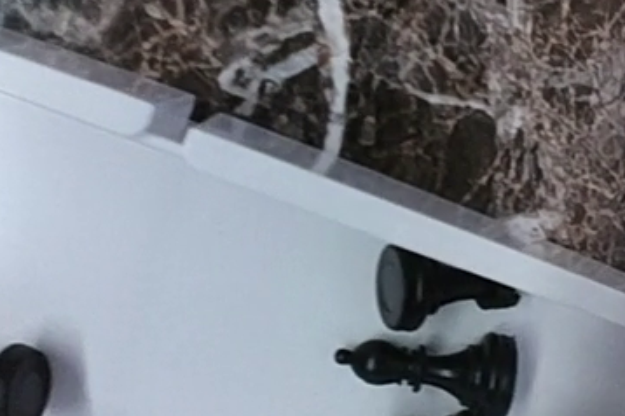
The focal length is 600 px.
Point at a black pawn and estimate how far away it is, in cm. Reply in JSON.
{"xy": [477, 374], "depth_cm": 12.1}
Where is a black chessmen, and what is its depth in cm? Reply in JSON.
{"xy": [13, 383], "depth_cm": 10.0}
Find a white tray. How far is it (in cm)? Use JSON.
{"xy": [44, 200], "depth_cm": 10.7}
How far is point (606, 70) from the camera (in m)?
0.13
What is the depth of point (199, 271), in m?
0.12
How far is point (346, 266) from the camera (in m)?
0.12
